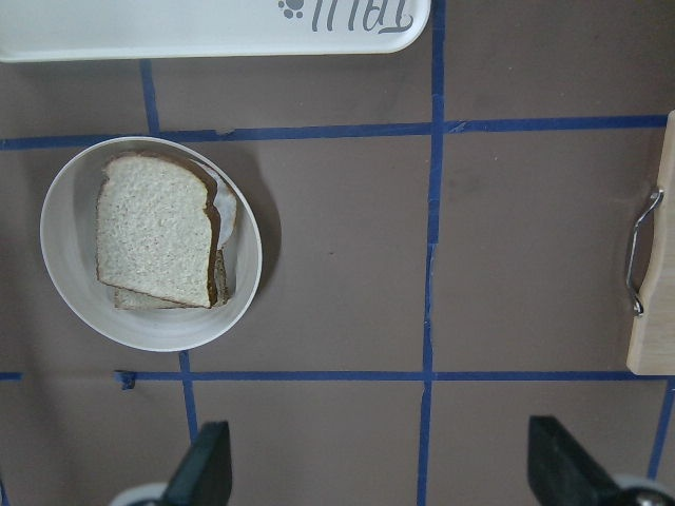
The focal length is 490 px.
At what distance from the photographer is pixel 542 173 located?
42.3 centimetres

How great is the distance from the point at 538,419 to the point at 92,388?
49.8 cm

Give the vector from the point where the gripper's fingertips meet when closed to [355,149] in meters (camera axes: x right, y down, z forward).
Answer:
(0.002, -0.148, 0.265)

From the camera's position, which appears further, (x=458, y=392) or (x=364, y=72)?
(x=458, y=392)

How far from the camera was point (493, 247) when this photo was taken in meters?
0.445

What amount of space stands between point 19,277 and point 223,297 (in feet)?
0.688

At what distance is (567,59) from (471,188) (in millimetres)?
126

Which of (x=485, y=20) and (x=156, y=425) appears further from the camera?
(x=156, y=425)

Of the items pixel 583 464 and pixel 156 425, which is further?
pixel 156 425

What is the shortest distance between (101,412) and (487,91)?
0.497m

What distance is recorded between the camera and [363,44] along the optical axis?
39.5cm

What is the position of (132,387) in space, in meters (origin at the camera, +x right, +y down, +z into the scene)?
(-0.215, 0.139, 0.508)

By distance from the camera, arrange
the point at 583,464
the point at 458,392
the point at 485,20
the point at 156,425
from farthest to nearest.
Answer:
the point at 156,425 → the point at 458,392 → the point at 485,20 → the point at 583,464

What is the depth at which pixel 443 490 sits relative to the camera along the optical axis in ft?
1.732

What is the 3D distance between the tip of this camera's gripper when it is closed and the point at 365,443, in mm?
383

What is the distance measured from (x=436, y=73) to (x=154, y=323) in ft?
1.134

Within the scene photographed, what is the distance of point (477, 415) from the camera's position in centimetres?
49.8

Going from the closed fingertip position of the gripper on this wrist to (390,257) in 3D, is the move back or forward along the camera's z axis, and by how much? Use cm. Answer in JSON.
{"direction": "forward", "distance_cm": 29.3}

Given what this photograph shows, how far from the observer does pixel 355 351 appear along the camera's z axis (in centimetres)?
48.3

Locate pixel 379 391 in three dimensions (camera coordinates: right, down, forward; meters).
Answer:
(0.040, 0.140, 0.495)

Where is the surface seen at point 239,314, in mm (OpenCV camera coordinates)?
(-92, 57, 450)

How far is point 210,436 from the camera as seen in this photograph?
134 mm

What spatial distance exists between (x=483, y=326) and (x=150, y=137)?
352 mm

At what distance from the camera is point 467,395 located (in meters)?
0.492

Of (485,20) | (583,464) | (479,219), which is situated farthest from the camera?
(479,219)

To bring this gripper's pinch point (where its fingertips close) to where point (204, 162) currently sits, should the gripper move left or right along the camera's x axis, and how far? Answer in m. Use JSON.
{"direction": "left", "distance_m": 0.128}

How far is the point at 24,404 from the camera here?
52.4 centimetres
